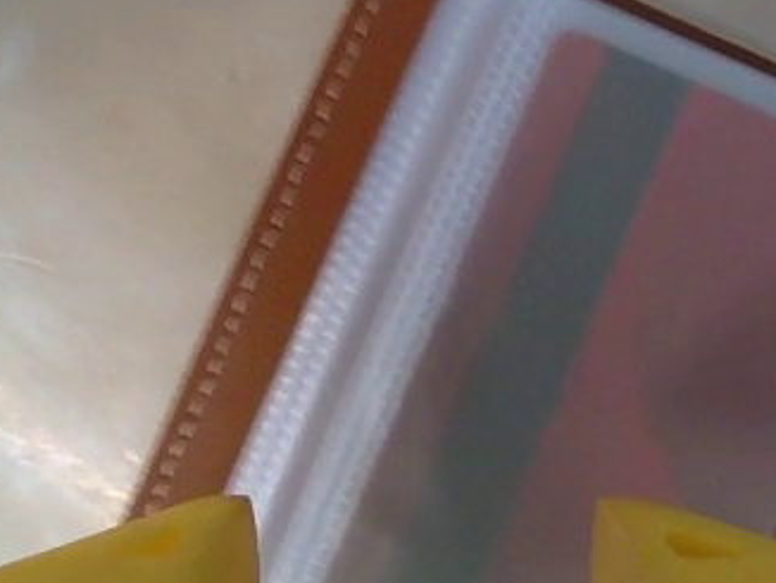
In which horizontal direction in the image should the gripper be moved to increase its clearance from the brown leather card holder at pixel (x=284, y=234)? right
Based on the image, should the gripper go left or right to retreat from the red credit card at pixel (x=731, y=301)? left
